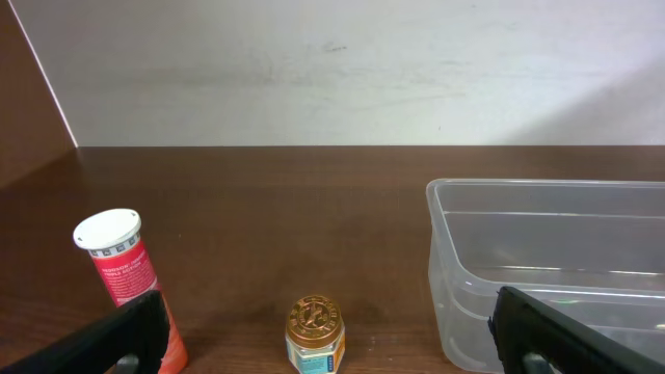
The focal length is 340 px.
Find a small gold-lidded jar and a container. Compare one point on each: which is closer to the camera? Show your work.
Small gold-lidded jar: pixel (315, 323), depth ≈ 23.8 cm
Container: pixel (559, 239), depth ≈ 31.5 cm
Depths: 23.8 < 31.5
Closer to the camera: small gold-lidded jar
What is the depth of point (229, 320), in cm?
30.4
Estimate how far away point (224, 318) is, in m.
0.30
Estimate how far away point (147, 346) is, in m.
0.09
